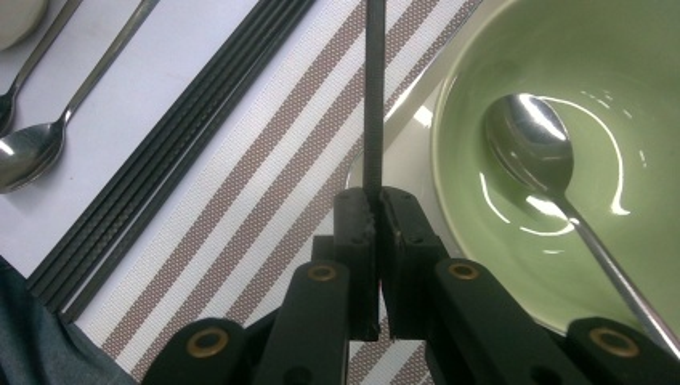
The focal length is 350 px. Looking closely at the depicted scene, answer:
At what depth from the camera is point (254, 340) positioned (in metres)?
0.061

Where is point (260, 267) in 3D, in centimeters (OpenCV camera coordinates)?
(-4.3, 4.0, 18.8)

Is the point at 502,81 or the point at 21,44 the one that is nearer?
the point at 502,81

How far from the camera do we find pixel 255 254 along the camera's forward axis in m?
0.189

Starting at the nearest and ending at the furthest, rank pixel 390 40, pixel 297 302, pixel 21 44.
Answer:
pixel 297 302, pixel 390 40, pixel 21 44

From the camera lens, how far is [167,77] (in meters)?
0.199

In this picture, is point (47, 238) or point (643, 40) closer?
point (643, 40)

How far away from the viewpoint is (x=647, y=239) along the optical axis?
0.145 metres

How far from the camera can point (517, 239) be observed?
0.527 ft

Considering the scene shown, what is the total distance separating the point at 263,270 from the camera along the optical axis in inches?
7.41

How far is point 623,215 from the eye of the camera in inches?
6.14

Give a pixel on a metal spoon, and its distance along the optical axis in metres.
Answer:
[530, 140], 0.145 metres

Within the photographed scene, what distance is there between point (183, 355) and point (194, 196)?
0.155 m

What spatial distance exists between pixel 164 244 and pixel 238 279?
0.155 feet

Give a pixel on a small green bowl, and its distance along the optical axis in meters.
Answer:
[592,97], 0.157 meters

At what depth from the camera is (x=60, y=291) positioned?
0.199m

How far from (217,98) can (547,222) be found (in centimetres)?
18.1

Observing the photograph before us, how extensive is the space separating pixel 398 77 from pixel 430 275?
0.137 meters

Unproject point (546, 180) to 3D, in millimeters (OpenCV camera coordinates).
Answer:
(85, -5, 142)
